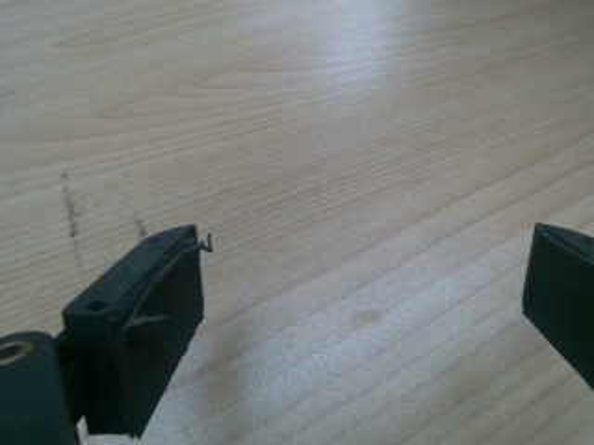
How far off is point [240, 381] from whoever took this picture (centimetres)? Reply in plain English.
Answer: I'd estimate 11.4 cm.
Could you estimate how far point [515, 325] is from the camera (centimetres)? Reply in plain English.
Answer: 12.0 cm, roughly.
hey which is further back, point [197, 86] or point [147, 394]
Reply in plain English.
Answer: I'd go with point [197, 86].
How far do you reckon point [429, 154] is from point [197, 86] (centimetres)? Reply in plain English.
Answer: Straight line: 10.4 cm.
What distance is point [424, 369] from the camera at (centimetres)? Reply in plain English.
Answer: 11.4 cm from the camera.
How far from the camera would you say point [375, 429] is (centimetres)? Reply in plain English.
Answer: The depth is 10.7 cm.
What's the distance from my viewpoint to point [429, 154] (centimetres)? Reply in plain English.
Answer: Somewhere near 15.7 cm.
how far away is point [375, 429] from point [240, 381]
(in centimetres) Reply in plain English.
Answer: Somewhere around 3.9 cm.
